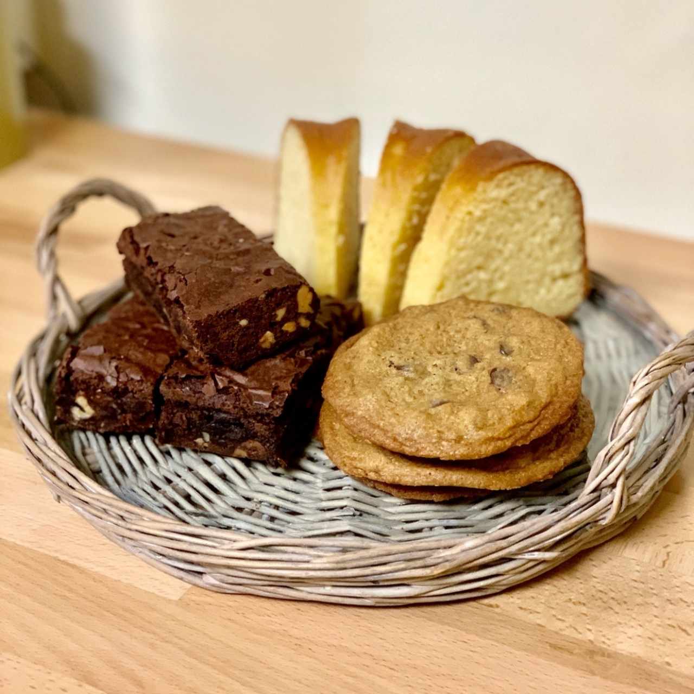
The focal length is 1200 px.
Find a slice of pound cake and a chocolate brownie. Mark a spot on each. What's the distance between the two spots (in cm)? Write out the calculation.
Slice of pound cake: pixel (402, 210), depth ≈ 49.0 cm
Chocolate brownie: pixel (254, 396), depth ≈ 41.1 cm
Difference across the image ≈ 9.1 cm
Depth difference = 49.0 − 41.1 = 7.9 cm
Total distance = √(difference across the image² + depth difference²) = √(9.1² + 7.9²) = 12.1 cm
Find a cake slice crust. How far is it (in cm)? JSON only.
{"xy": [320, 203], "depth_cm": 49.7}
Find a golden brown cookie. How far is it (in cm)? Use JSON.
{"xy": [460, 470], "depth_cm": 38.5}
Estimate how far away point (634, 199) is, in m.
0.683
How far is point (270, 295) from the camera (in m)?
0.419
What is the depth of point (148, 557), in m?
0.391
